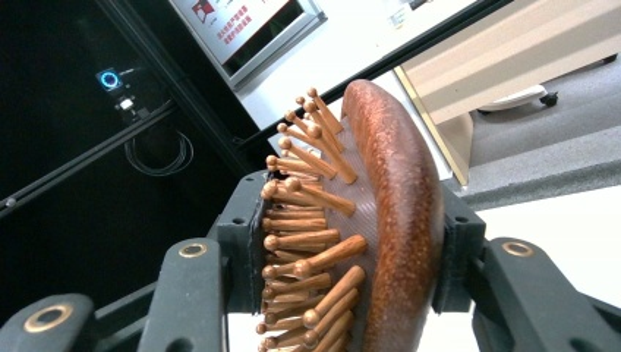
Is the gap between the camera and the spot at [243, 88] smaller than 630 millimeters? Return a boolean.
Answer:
False
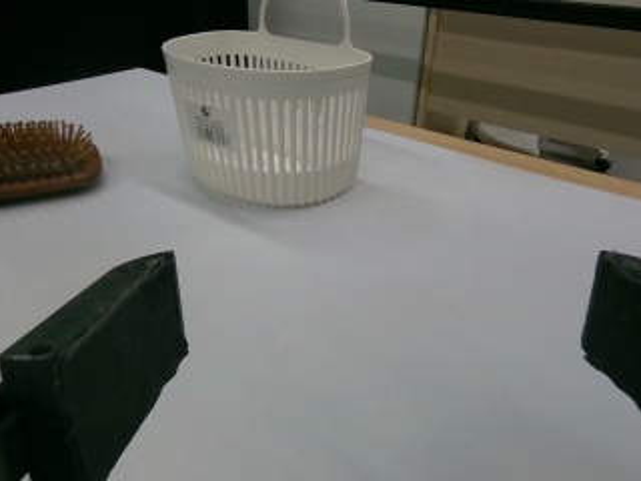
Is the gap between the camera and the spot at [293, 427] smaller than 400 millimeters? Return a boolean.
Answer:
True
